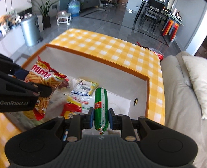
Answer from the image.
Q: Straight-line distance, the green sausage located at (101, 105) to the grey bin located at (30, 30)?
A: Approximately 1.36m
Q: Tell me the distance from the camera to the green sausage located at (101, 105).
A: Approximately 0.14m
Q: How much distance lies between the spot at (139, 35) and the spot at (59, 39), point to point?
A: Approximately 1.73m
